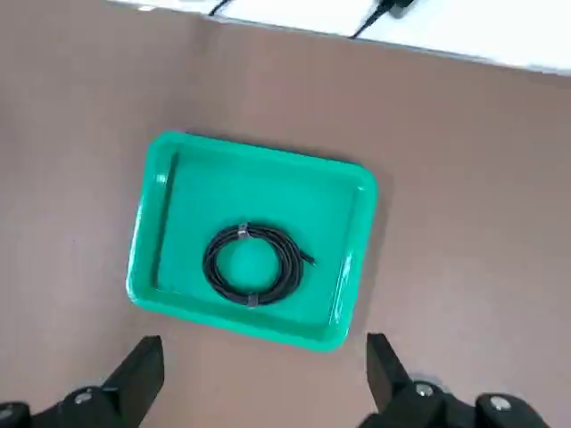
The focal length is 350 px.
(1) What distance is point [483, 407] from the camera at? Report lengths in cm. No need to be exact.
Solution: Measured from the camera, point [483, 407] is 9 cm away.
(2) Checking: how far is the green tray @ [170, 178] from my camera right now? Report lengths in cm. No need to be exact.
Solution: From the viewpoint of this photo, the green tray @ [170, 178] is 53 cm away.
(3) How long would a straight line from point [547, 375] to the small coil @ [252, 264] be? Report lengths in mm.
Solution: The straight-line distance between point [547, 375] and the small coil @ [252, 264] is 440 mm.
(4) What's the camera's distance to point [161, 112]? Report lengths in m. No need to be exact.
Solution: The z-distance from the camera to point [161, 112] is 0.53 m.
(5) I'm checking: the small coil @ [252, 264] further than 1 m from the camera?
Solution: No.
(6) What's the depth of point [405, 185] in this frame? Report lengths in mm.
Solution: Measured from the camera, point [405, 185] is 490 mm away.
